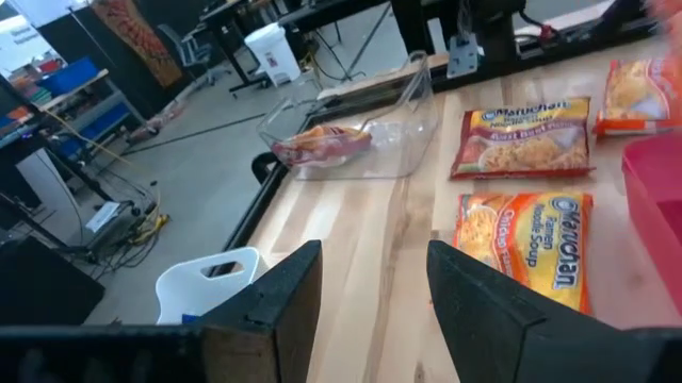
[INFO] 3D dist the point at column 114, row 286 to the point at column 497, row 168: 8.9 feet
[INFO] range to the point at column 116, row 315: 6.9 feet
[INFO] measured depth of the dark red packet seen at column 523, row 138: 1.3 feet
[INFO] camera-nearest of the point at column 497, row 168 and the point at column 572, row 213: the point at column 572, row 213
